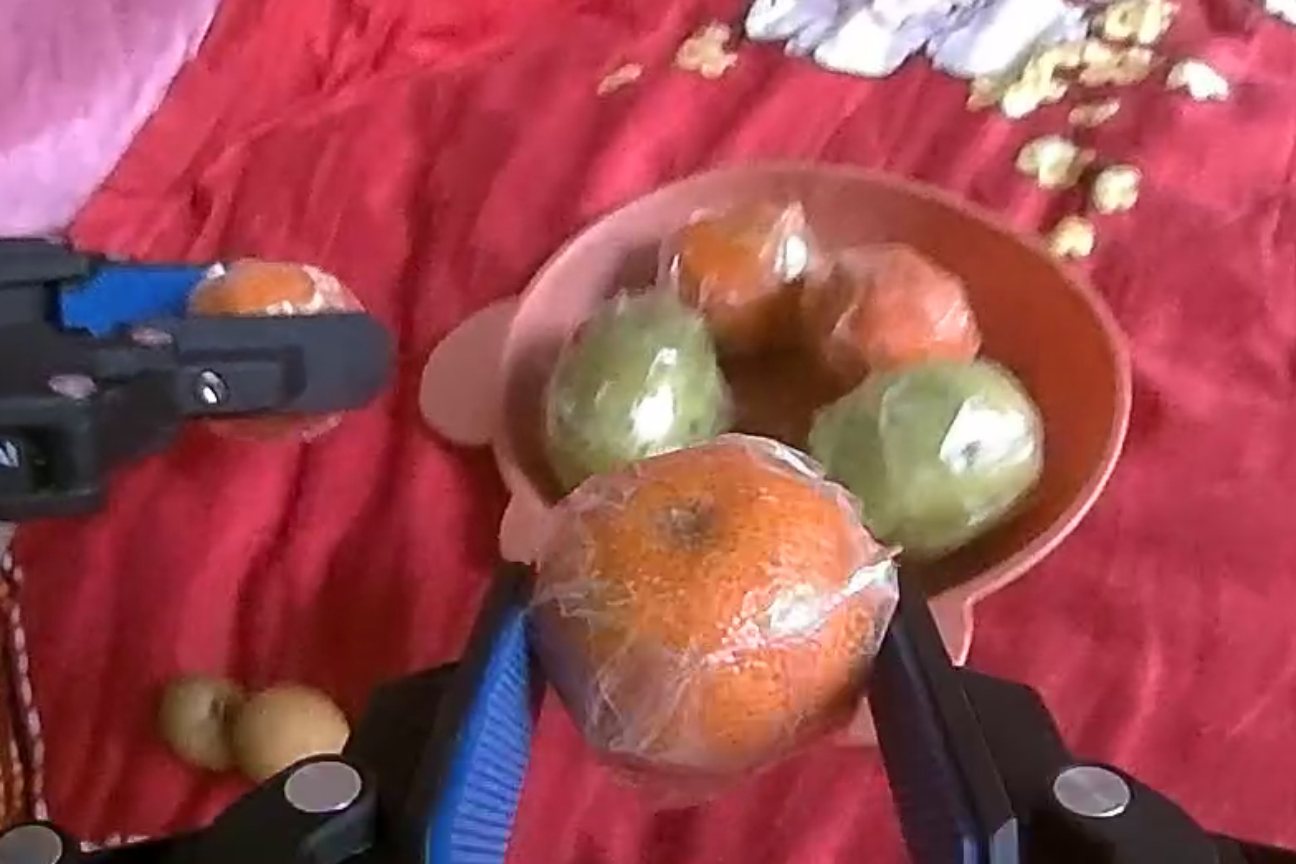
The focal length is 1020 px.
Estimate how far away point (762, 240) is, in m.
0.253
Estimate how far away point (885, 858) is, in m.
0.161
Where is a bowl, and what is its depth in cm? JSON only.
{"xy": [1050, 326], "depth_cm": 22.8}
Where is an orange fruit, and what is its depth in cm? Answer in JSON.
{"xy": [711, 595], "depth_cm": 9.7}
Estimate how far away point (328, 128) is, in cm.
39.2
